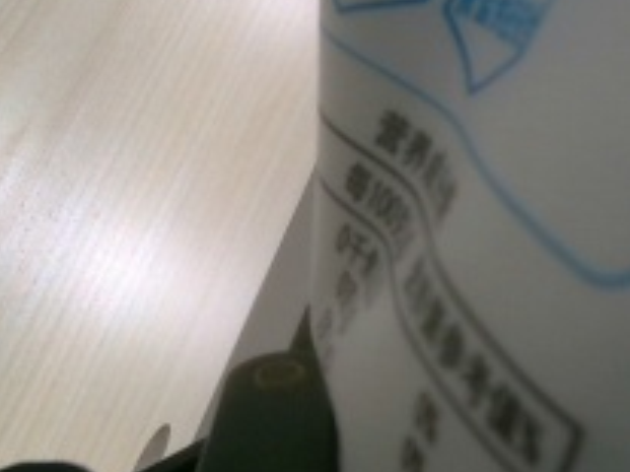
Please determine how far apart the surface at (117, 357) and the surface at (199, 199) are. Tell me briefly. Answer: approx 8.4 centimetres
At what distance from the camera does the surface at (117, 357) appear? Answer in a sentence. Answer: The depth is 33.1 centimetres.
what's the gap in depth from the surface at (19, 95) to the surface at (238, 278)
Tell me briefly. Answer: Estimated 24.9 centimetres.
